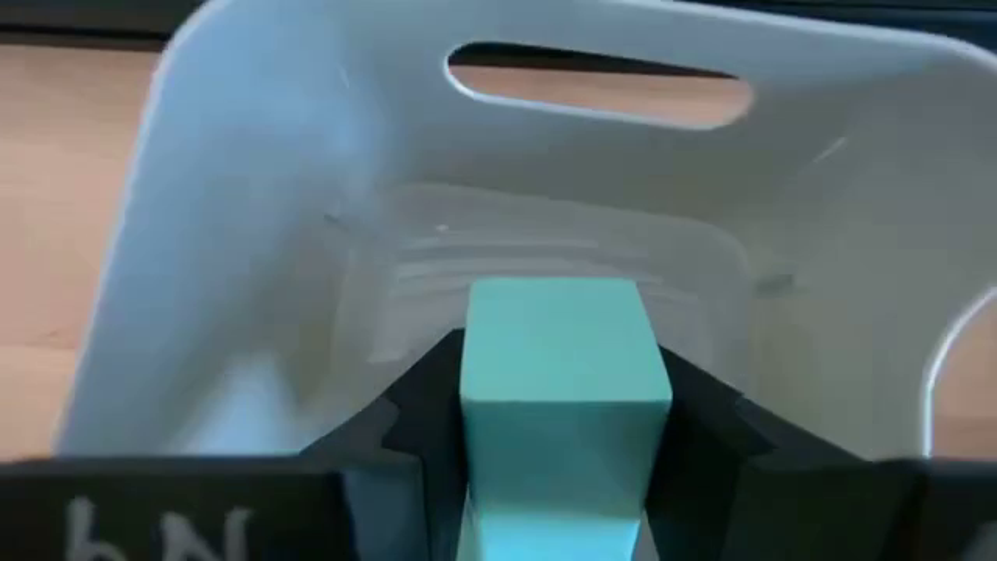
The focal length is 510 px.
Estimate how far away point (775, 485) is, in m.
0.057
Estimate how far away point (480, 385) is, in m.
0.076
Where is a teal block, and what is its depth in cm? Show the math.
Position in the image: (556, 374)
Endpoints: (463, 419), (665, 419)
Apparent size = 665 - 463 = 202 px
Actual size ~ 3.0 cm
Depth = focal length * actual size / apparent size = 510 * 3.0 / 202 = 7.6 cm
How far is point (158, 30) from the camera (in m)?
0.176
